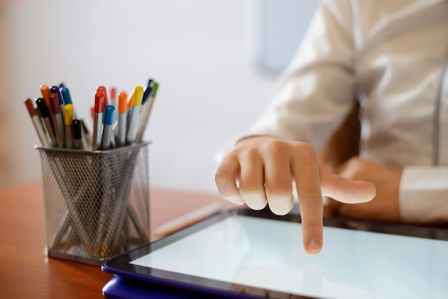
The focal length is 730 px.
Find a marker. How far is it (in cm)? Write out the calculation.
Location: (147, 111)
Endpoints: (137, 142), (154, 82)
Apparent span = sqrt((154 - 137)^2 + (142 - 82)^2) = 62 px
True span ≈ 5.2 cm
Depth = focal length * true span / apparent span = 730 * 5.2 / 62 = 61.2 cm
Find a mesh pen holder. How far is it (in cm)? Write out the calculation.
Location: (95, 202)
Endpoints: (74, 260), (117, 148)
Apparent span = sqrt((117 - 74)^2 + (260 - 148)^2) = 120 px
True span ≈ 9.5 cm
Depth = focal length * true span / apparent span = 730 * 9.5 / 120 = 57.8 cm
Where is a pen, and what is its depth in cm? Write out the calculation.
Location: (187, 219)
Endpoints: (154, 234), (221, 204)
Apparent span = sqrt((221 - 154)^2 + (234 - 204)^2) = 73 px
True span ≈ 7.1 cm
Depth = focal length * true span / apparent span = 730 * 7.1 / 73 = 71.0 cm
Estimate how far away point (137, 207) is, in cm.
61.6
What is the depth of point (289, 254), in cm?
55.2
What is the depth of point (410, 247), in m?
0.559
